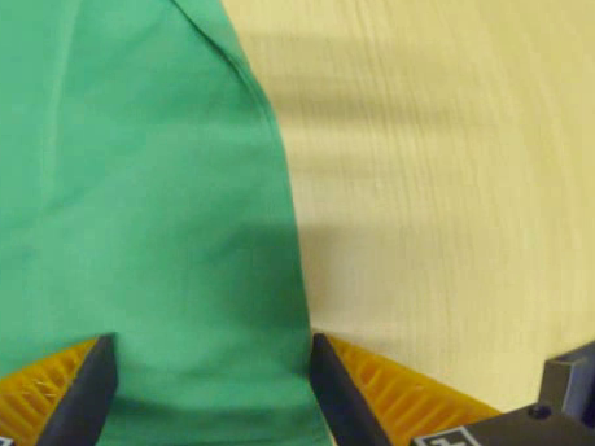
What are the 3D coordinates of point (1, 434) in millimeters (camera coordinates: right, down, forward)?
(-66, 64, 70)

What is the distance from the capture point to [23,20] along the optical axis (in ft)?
0.482

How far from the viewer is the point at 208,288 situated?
0.146 meters

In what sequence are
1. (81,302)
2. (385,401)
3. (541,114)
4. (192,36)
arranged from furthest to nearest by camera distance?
(541,114), (192,36), (81,302), (385,401)

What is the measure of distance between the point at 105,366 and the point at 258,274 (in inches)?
2.63

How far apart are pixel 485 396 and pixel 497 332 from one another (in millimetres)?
34

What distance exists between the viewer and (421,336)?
0.156 m

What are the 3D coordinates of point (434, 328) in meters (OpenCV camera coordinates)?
(0.057, 0.049, 0.157)

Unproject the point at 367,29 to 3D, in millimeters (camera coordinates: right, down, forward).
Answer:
(37, -100, 174)

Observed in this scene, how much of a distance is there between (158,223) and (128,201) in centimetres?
1.5

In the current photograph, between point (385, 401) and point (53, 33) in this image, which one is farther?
point (53, 33)

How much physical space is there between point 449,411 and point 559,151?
0.516 feet

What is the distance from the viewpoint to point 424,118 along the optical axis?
6.71 inches

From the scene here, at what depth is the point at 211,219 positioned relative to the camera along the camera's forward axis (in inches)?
5.90

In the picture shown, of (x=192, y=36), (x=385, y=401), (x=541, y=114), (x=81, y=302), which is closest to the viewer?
(x=385, y=401)

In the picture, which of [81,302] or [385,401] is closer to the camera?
[385,401]

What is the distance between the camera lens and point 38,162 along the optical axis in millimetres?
142

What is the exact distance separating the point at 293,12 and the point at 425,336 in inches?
6.65

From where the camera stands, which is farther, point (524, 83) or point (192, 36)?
point (524, 83)

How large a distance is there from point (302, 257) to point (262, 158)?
0.045 meters

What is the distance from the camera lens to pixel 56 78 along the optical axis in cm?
14.7

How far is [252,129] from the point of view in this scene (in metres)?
0.157

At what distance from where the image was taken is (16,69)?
0.144 metres
